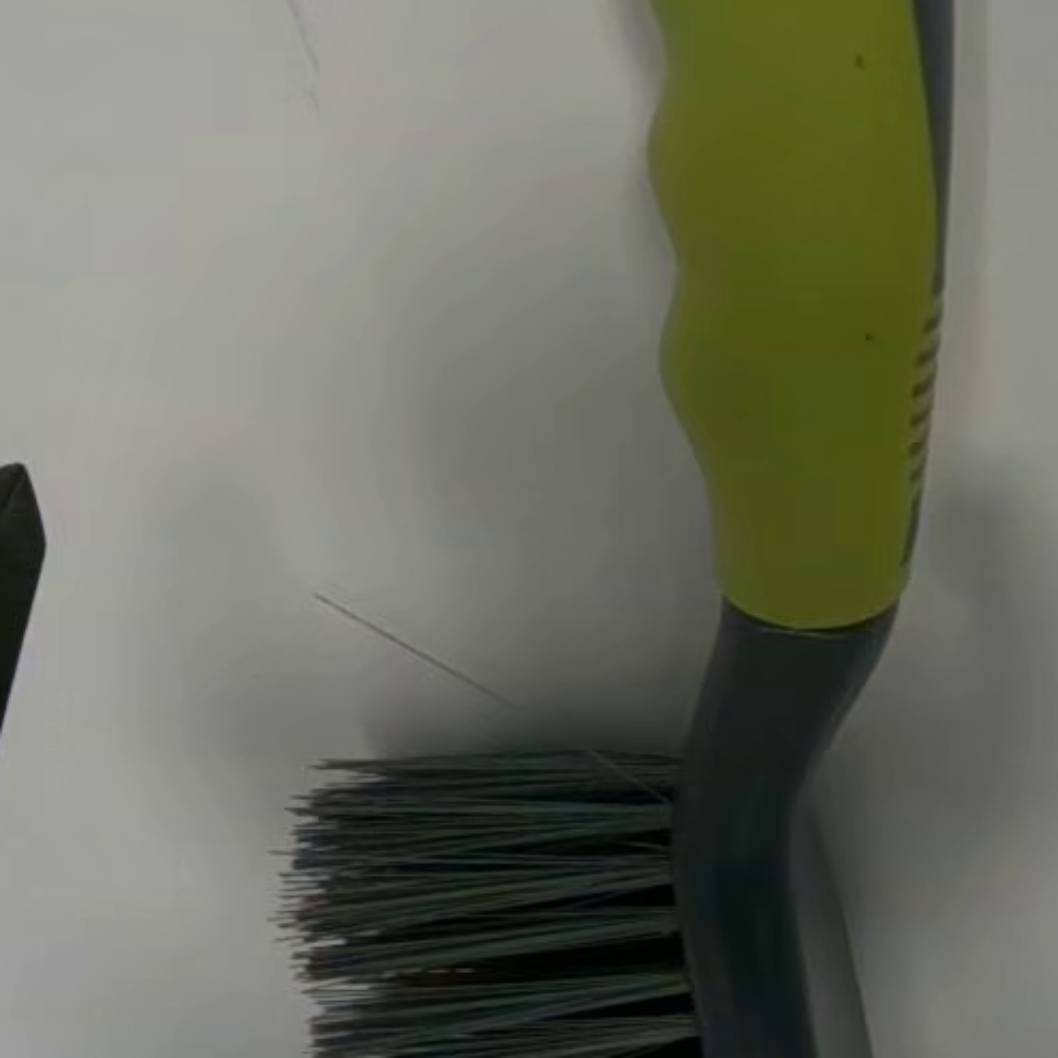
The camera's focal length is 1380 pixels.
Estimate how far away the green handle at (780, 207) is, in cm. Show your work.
Real span ≈ 2.5 cm
Edges: (666, 216), (937, 196)
Span in the image = √((937 − 666)² + (216 − 196)²) = 272 px
Depth = focal length × real span / span in the image = 1380 × 2.5 / 272 = 12.7 cm
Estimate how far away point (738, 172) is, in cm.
12.9
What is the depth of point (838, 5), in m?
0.12
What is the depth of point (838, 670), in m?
0.15
